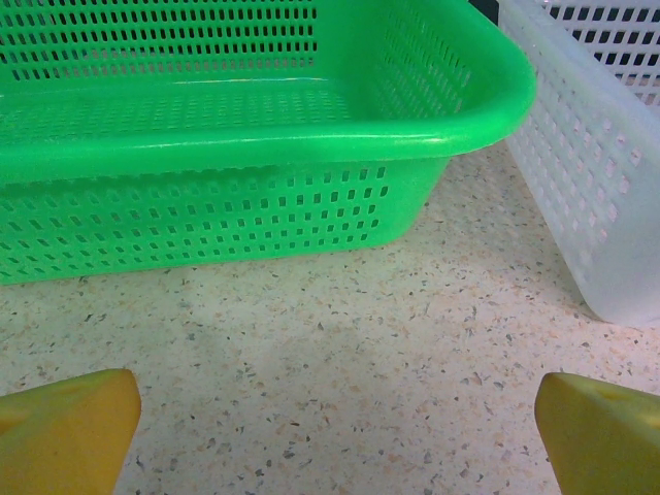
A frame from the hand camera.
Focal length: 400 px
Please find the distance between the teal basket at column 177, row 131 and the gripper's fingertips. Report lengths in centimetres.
8.8 centimetres

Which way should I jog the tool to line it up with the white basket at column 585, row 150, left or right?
right

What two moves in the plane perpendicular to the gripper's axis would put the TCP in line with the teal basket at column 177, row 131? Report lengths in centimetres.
4.8 centimetres to the left / 4.9 centimetres up

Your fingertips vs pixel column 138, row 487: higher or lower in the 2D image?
higher

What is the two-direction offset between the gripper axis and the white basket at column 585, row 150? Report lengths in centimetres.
10.5 centimetres to the right / 3.3 centimetres up

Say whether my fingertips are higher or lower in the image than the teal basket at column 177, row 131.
lower

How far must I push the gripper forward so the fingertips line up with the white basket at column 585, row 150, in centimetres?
10.4 centimetres

